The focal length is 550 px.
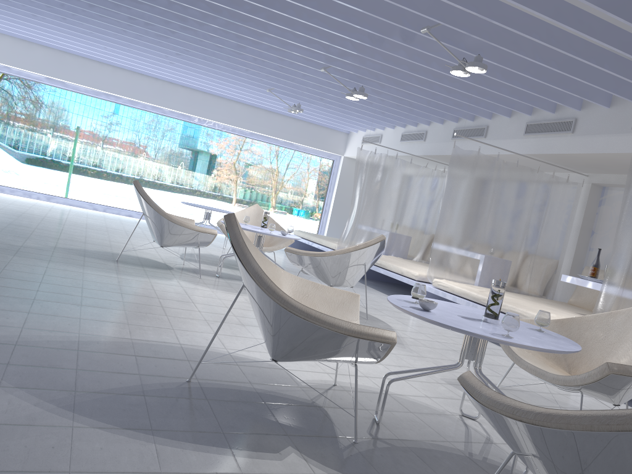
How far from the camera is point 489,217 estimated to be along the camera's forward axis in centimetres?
625

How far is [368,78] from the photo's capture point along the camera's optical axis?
6314 mm

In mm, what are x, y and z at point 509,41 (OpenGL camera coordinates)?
(1573, 1593, -4449)

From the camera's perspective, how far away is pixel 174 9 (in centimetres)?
542

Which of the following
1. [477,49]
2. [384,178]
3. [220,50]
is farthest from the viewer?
[384,178]

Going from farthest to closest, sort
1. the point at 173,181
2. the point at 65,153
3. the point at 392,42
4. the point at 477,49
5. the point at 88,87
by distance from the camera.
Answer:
the point at 173,181 → the point at 65,153 → the point at 88,87 → the point at 392,42 → the point at 477,49

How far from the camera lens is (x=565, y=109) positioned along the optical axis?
5.94 m

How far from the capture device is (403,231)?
27.7 ft

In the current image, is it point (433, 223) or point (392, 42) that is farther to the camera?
point (433, 223)

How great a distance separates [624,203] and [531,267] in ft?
8.77

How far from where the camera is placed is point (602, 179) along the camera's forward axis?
6.53 meters

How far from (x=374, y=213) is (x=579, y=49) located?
421cm

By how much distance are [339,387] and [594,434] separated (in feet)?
5.50

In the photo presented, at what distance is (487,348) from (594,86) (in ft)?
8.26

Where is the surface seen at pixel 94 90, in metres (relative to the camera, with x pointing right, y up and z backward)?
(-3.72, 2.46, -9.20)

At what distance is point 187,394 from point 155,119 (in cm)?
985

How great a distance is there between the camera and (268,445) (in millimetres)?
1938

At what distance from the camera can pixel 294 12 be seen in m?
4.81

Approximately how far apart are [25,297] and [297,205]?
9.62 m

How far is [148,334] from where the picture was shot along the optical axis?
2.94m

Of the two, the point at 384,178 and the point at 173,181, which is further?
the point at 173,181

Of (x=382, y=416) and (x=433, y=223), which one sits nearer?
(x=382, y=416)

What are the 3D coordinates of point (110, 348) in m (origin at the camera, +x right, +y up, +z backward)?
(-0.97, -0.53, -2.59)
